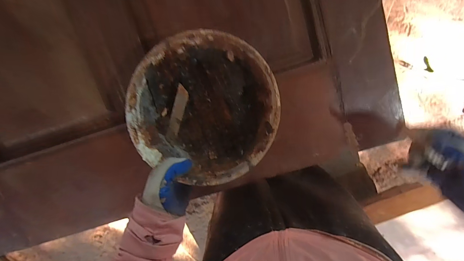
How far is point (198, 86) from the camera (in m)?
0.328
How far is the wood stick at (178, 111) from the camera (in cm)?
37.6
